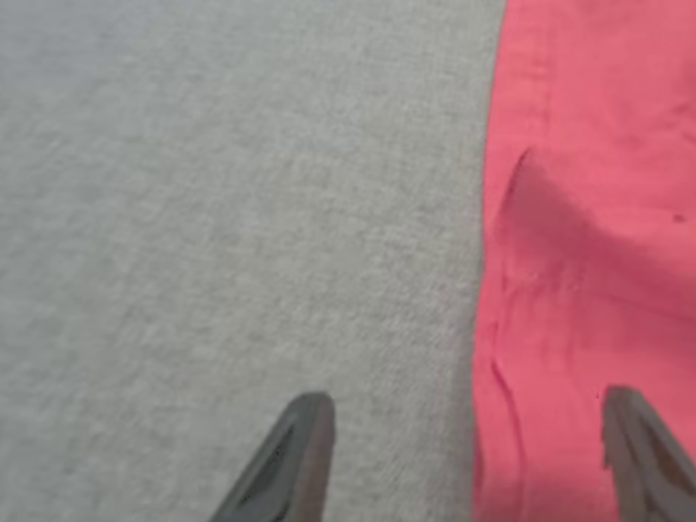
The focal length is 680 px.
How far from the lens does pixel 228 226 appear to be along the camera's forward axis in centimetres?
16.8

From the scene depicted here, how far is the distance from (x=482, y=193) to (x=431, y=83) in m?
0.045

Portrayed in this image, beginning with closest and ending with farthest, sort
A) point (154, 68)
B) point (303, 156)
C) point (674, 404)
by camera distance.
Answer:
point (674, 404) < point (303, 156) < point (154, 68)

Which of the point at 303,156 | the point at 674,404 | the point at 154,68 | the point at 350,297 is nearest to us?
the point at 674,404

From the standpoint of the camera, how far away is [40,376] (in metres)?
0.143

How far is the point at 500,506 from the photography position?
11.8 centimetres

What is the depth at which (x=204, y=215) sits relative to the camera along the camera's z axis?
0.169m

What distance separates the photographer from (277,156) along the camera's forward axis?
0.599ft

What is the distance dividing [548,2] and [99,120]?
0.471 ft

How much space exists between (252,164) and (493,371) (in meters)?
0.084

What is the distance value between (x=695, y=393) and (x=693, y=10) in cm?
13.1

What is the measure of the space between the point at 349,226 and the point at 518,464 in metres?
0.074

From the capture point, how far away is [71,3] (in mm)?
227

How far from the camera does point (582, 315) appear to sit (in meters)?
0.143

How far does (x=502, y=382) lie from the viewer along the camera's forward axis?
13.1 centimetres

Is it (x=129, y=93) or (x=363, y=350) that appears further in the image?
(x=129, y=93)

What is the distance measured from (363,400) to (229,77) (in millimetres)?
106

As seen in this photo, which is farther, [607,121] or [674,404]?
[607,121]

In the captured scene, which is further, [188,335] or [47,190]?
[47,190]

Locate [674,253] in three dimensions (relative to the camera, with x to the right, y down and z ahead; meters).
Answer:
(0.069, -0.002, 0.136)

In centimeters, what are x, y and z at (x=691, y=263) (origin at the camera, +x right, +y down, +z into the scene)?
(7.2, 0.0, 13.5)

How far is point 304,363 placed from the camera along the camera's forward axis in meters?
0.146

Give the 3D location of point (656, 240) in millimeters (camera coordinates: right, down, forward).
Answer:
(65, -5, 138)
